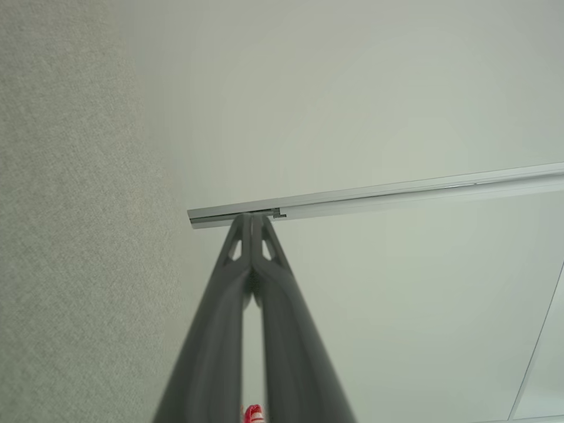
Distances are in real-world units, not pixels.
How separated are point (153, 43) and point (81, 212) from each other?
539mm

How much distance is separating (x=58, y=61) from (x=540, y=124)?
0.907 metres

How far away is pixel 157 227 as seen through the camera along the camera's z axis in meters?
0.317

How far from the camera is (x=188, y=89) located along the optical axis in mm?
624

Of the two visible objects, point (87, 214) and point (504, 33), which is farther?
point (504, 33)

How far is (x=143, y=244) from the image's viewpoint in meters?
0.279

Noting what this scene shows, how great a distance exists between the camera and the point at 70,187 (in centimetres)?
19.3

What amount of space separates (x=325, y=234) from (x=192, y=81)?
509 mm

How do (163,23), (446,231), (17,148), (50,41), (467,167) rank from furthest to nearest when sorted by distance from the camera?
(446,231)
(467,167)
(163,23)
(50,41)
(17,148)

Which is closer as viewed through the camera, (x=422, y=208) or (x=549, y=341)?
(x=422, y=208)

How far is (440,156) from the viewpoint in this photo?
0.715 meters

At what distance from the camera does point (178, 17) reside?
56.1 centimetres

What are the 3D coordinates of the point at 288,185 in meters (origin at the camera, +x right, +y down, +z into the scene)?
(0.017, -0.068, 0.742)

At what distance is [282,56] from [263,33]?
0.060 m

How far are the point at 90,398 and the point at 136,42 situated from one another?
648 millimetres

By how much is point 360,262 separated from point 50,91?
0.812 meters

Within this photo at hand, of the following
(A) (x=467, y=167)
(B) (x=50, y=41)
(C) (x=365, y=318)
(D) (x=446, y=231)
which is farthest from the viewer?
(C) (x=365, y=318)

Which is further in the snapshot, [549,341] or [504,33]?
[549,341]

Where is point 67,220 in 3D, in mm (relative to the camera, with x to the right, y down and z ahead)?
(-147, 6, 186)

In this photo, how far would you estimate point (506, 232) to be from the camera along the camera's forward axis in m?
0.817

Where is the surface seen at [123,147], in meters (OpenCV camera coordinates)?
(-0.155, -0.063, 0.269)

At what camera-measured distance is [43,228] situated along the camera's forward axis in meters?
0.167

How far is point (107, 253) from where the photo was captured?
222 mm
